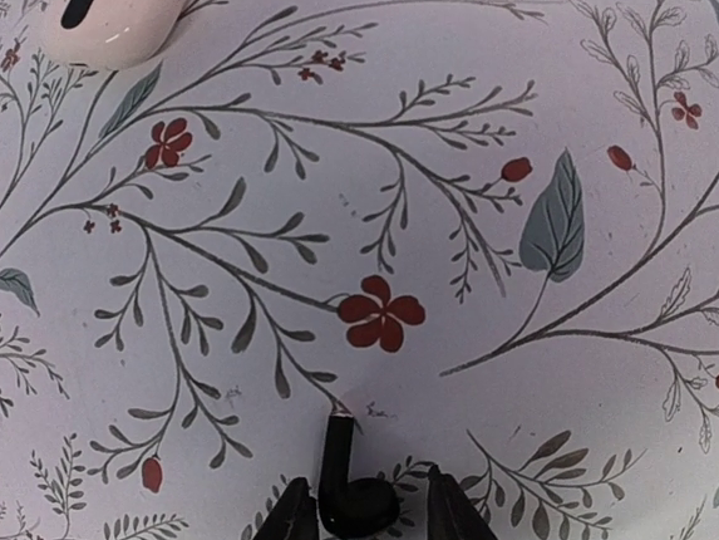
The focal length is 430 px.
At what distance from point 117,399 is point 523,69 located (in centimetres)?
14.5

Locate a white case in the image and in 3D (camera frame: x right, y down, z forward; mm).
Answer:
(111,14), at (-69, -71, 91)

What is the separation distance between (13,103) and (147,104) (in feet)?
0.236

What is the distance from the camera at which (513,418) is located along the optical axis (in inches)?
3.74

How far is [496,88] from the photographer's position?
0.333 ft

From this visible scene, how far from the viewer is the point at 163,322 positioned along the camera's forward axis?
4.14 inches

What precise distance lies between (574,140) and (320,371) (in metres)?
0.087

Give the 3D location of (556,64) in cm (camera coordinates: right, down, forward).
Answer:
(5.4, -5.7, 10.0)

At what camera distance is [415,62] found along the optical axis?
0.341 feet

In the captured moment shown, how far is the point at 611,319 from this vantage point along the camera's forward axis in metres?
0.094

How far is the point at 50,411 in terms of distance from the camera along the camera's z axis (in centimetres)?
10.7

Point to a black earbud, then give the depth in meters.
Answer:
(354,494), 0.094 meters

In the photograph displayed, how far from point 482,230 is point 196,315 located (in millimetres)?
75

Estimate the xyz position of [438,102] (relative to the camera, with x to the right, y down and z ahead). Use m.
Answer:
(0.020, -0.043, 0.103)

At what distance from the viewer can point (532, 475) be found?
0.306ft

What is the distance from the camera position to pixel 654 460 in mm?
90
